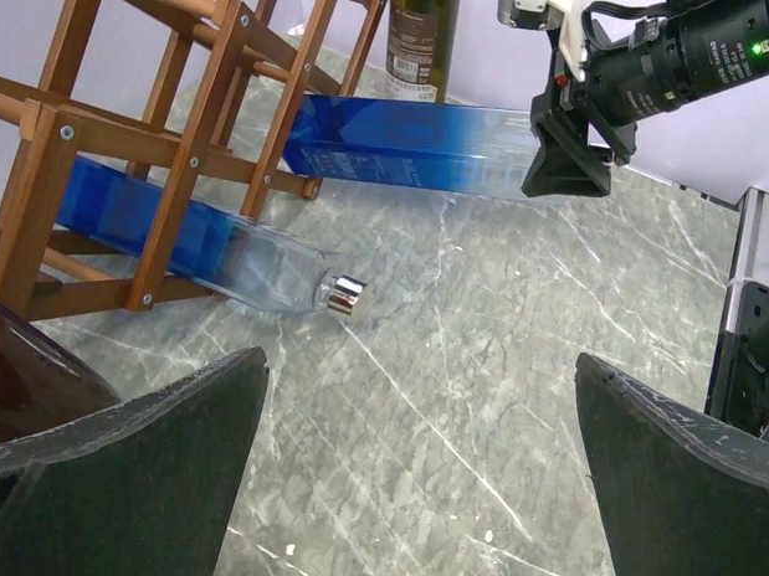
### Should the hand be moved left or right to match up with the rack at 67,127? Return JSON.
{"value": "left"}

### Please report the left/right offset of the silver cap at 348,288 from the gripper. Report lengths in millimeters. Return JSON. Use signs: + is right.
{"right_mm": -67}

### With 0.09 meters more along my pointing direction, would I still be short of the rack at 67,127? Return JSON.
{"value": true}

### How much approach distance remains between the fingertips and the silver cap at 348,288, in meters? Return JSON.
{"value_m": 0.188}

